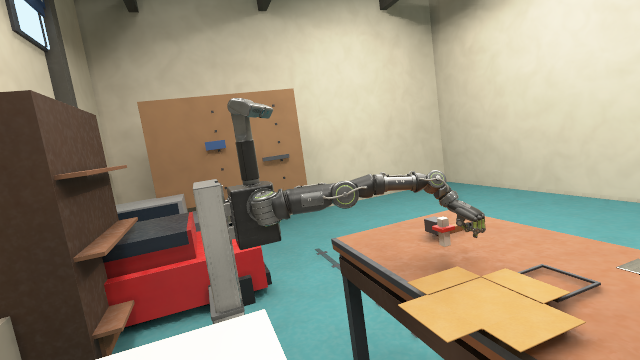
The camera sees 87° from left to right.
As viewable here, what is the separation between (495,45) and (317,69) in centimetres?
307.5

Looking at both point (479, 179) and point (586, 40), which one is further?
point (479, 179)

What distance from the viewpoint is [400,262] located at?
3.901 feet

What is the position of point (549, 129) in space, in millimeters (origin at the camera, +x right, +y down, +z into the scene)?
(3469, -763, 5100)

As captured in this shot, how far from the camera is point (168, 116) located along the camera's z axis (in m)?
4.674

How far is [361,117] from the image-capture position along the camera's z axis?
6617mm

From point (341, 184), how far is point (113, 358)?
28.01 inches

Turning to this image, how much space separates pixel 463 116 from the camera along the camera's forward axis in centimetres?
666.3

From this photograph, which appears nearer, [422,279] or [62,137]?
[422,279]

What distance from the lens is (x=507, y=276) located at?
91.2cm

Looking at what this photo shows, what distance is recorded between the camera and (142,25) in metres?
5.233

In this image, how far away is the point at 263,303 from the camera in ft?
9.579

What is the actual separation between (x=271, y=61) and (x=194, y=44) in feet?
4.191

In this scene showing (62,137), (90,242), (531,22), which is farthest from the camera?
(531,22)

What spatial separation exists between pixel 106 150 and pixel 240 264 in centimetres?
362.7

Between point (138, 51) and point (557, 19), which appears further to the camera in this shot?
point (138, 51)

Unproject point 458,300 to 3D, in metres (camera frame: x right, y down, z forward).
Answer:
(0.341, 0.297, 0.831)

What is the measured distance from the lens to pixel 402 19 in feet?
22.208

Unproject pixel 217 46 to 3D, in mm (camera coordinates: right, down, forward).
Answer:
(-1709, -2225, 5625)

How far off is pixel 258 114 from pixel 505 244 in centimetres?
99.5

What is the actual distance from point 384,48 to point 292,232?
4.120m

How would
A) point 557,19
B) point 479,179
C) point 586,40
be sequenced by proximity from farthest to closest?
point 479,179 > point 557,19 > point 586,40

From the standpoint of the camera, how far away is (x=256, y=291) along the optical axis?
3180 mm
